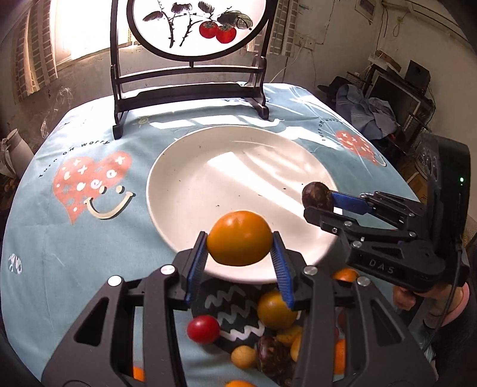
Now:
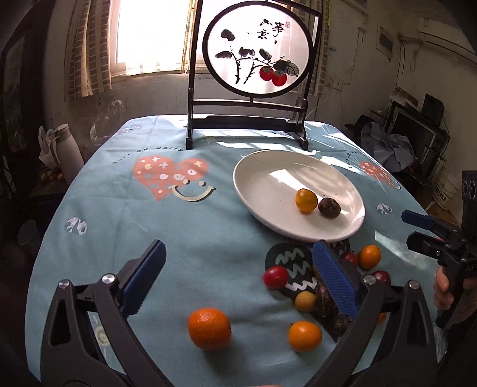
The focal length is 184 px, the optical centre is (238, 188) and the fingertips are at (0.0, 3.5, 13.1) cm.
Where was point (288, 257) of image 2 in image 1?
[222, 298]
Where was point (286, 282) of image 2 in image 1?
[220, 333]
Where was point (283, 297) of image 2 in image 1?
[217, 349]
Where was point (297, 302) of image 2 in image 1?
[234, 358]
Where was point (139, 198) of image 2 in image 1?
[57, 222]
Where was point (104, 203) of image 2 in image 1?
[30, 233]
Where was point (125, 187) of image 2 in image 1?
[45, 209]
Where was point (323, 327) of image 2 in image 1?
[274, 383]
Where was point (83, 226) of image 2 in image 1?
[18, 263]
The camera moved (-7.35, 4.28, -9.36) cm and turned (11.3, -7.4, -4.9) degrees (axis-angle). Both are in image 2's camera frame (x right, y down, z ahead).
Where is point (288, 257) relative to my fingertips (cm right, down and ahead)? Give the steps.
Same point in image 1: (222, 298)
Lens distortion: too large to triangulate
Estimated depth ≈ 22.7 cm
Right of the camera ≈ 6.7 cm
Down from the camera ≈ 9.2 cm
Offset = (right, down, depth) - fingertips = (6.7, 9.2, 22.7) - (0.0, 3.5, 13.1) = (6.7, 5.7, 9.6) cm
Between the fingers? no
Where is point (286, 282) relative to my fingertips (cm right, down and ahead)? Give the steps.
Same point in image 1: (220, 333)
Lens distortion: too large to triangulate
Estimated depth ≈ 19.1 cm
Right of the camera ≈ 5.6 cm
Down from the camera ≈ 11.1 cm
Offset = (right, down, depth) - fingertips = (5.6, 11.1, 19.1) - (0.0, 3.5, 13.1) = (5.6, 7.6, 6.0) cm
Between the fingers? no
